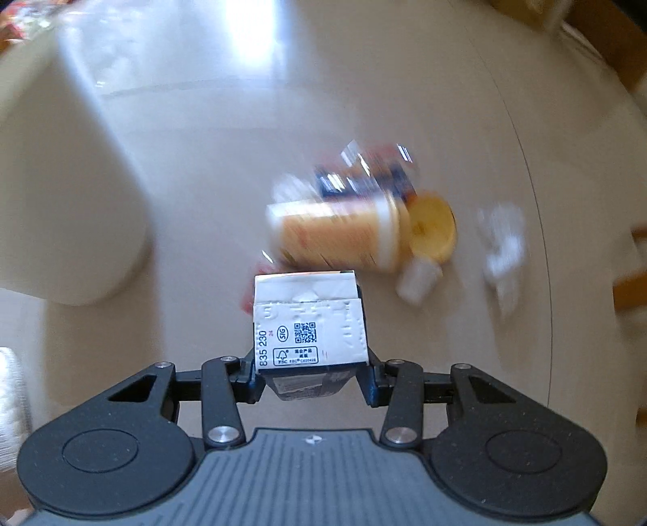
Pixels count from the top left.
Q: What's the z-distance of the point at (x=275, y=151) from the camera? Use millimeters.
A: About 365 mm from the camera.
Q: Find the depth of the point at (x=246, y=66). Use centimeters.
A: 42.4 cm.
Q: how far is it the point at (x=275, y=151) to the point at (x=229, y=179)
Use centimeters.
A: About 6.9 cm apart.
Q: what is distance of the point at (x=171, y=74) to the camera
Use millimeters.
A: Close to 420 mm.
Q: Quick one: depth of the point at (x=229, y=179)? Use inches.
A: It's about 13.8 in away.
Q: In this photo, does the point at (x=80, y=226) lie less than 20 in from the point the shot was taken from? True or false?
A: True
